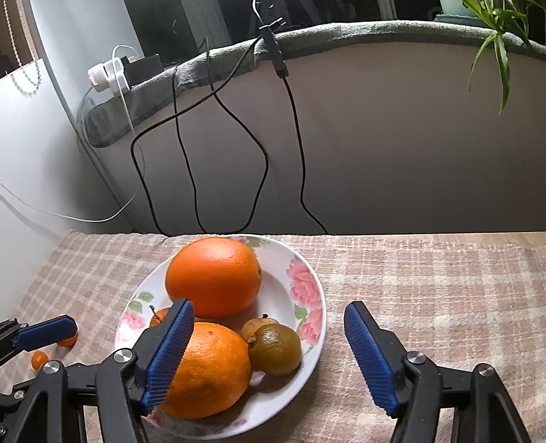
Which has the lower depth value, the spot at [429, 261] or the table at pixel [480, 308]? the table at pixel [480, 308]
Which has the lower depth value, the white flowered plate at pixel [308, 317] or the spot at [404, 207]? the white flowered plate at pixel [308, 317]
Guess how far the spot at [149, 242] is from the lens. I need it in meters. 0.338 m
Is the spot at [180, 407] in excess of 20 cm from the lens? no
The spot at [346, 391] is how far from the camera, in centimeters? 14.5 cm
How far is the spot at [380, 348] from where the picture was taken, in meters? 0.077 m
